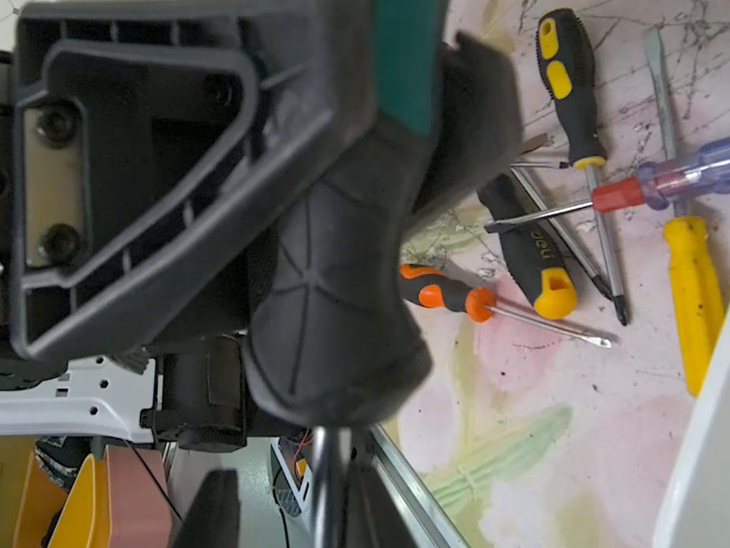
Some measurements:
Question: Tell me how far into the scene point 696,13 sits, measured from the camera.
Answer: Roughly 26.3 centimetres from the viewpoint.

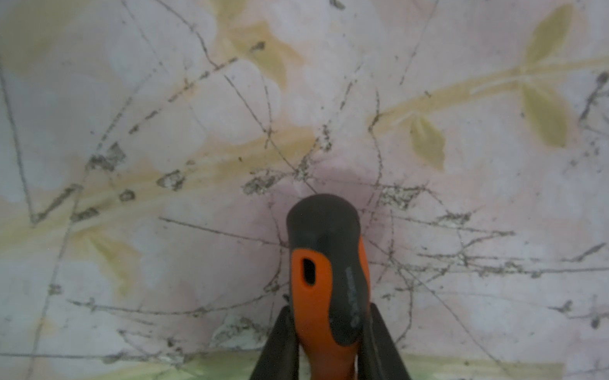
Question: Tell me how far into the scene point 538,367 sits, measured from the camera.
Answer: Roughly 11.4 centimetres from the viewpoint.

